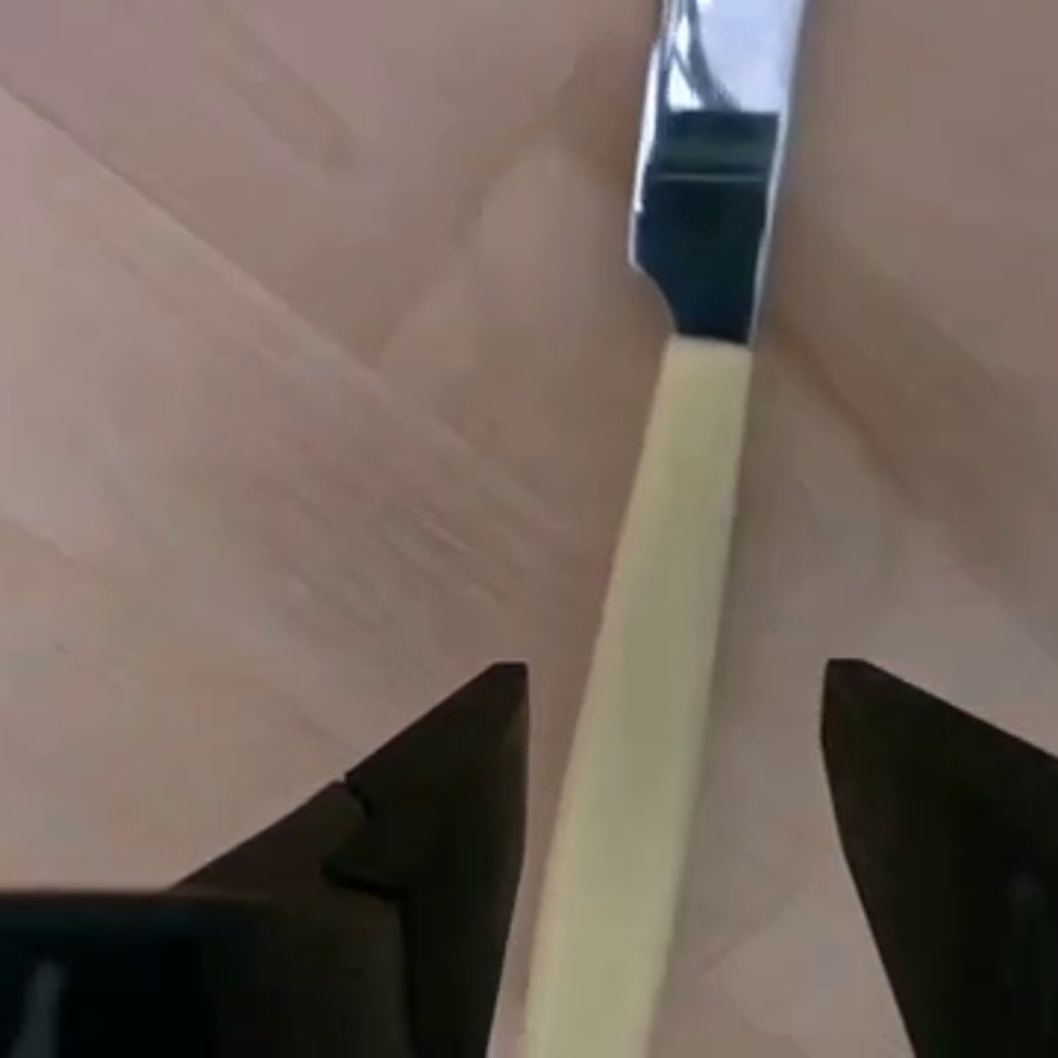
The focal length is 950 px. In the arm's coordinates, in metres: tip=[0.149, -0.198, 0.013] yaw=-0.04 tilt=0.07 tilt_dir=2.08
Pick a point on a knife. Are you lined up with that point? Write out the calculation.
Knife: pixel (665, 592)
Where the gripper would land: (665, 646)
Error right in the picture ≈ 0.000 m
Error up in the picture ≈ 0.008 m
Picture right, in the arm's axes = (cos(yaw), sin(yaw)) = (cos(-0.04), sin(-0.04)) = (0.999, -0.040)
Picture up, in the arm's axes = (-sin(yaw), cos(yaw)) = (0.040, 0.999)
Move = error right × picture right + error up × picture up = 0.000 × (0.999, -0.040) + 0.008 × (0.040, 0.999) = (0.000, 0.008) m
Goal = tip + move = (0.149, -0.198) + (0.000, 0.008) = (0.149, -0.190) m
Length of the move = √(0.000² + 0.008²) = 0.008 m
Lined up (within 0.02 m)? 0.008 < 0.02, so yes
